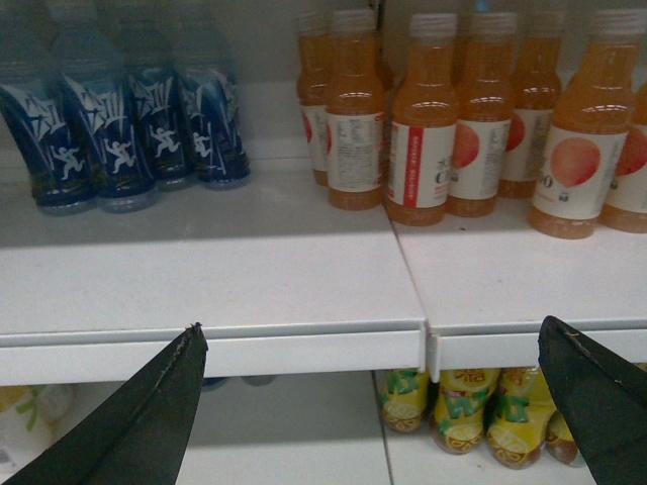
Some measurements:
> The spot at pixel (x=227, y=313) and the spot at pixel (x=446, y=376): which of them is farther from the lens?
spot at pixel (x=446, y=376)
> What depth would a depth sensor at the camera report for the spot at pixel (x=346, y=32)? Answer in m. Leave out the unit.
0.376
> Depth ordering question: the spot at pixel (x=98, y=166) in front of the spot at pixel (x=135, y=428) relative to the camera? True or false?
False
